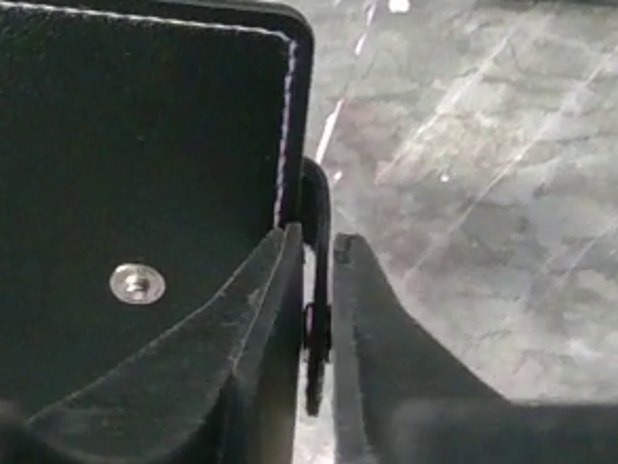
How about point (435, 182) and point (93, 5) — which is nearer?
point (93, 5)

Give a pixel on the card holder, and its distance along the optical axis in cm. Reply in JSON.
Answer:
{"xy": [51, 161], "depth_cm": 14.1}

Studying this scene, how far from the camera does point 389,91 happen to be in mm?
302

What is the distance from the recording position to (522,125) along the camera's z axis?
0.287 metres

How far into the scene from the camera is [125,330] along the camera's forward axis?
15.9cm

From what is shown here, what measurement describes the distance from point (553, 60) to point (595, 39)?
1.5cm

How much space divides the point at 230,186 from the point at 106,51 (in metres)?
0.028

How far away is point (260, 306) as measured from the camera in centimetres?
10.8

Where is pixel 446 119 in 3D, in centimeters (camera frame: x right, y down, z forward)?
(4.5, -3.7, 29.5)

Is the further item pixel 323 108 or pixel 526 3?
pixel 323 108

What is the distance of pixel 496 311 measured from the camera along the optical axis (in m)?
0.289

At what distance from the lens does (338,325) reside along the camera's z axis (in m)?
0.103

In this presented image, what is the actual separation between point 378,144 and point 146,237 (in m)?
0.165

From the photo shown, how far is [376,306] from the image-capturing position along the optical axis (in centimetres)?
10.8

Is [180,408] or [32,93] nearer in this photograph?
[180,408]

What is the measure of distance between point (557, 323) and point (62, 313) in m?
0.172

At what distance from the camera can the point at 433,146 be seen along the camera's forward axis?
0.973 ft

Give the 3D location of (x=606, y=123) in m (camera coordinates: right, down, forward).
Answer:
(0.092, -0.034, 0.278)
